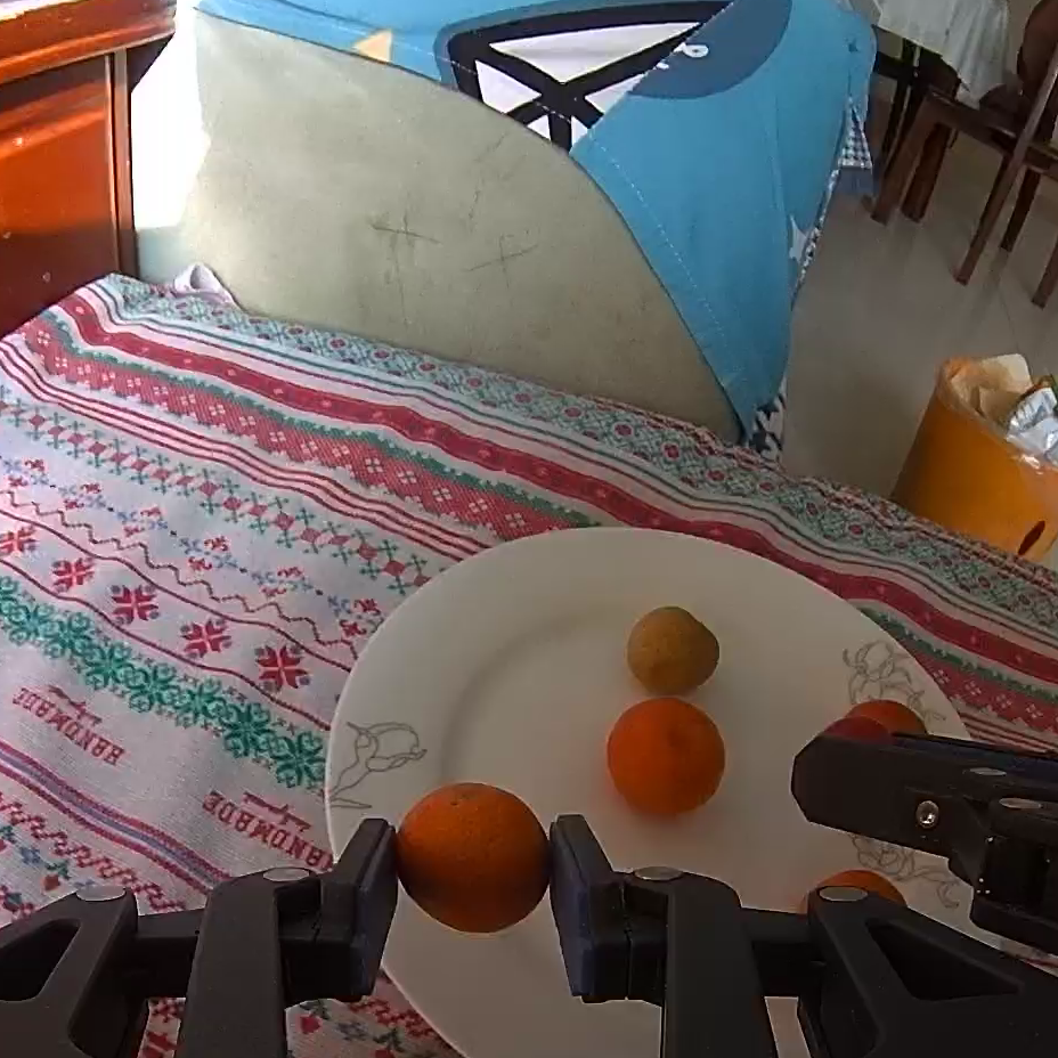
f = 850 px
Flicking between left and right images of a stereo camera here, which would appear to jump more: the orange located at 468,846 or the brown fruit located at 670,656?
the orange
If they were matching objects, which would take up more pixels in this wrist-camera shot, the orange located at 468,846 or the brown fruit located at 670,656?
the orange
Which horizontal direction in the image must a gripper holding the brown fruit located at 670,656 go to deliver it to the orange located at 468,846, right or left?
left
